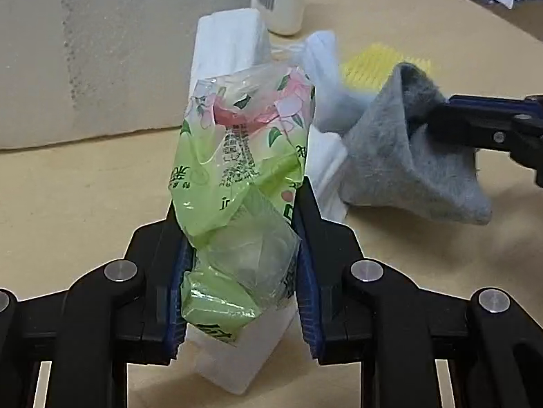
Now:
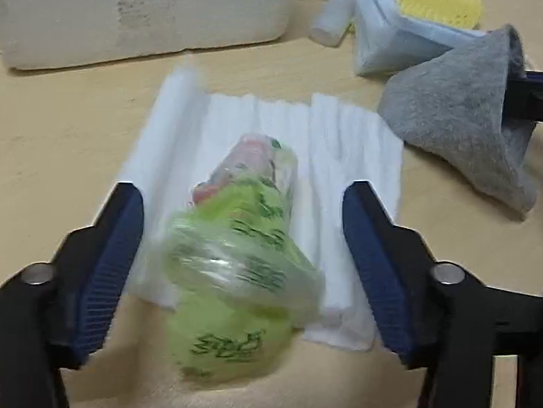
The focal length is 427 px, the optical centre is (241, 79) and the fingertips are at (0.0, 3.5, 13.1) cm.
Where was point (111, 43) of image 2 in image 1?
[67, 126]
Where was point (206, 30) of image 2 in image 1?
[157, 113]
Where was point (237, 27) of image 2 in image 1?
[187, 109]
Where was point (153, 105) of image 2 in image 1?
[110, 188]
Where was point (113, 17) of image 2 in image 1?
[67, 103]
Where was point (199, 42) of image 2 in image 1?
[152, 124]
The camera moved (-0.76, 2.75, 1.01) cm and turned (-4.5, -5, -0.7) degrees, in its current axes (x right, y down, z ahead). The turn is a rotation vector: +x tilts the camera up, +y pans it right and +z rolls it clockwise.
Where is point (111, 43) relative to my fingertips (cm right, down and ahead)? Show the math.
In image 1: (67, 126)
Lens distortion: too large to triangulate
Depth: about 22.8 cm
Right of the camera: about -7.2 cm
Down from the camera: about -2.0 cm
From the fingertips = (right, down, depth) - fingertips = (-7.2, -2.0, 22.8) - (0.0, 3.5, 13.1) = (-7.2, -5.5, 9.7) cm
Between the fingers? no
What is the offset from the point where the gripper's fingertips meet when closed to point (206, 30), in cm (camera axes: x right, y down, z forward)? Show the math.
In image 1: (157, 113)
Lens distortion: small
With the camera's turn undone = (157, 113) rotated by (4.5, 5, 0.7) degrees = (195, 78)
Shift in y = 78 - 30 = 48 px
Pixels from centre = 78 - 79 = -1 px
Depth = (focal length * move down - pixels from centre * move ahead) / shift = (427 * 2.75 - (-1) * 1.01) / 48 = (1174.25 - (-1.01)) / 48 = 1175.26 / 48 = 24.5 cm
Right of the camera = (x - centre x) * depth / focal length = (206 - 241) * 24.5 / 427 = -2.0 cm
Down from the camera = (y - centre y) * depth / focal length = (30 - 79) * 24.5 / 427 = -2.8 cm
From the fingertips = (right, down, depth) - fingertips = (-2.0, -2.8, 24.5) - (0.0, 3.5, 13.1) = (-2.0, -6.3, 11.4) cm
Between the fingers? no
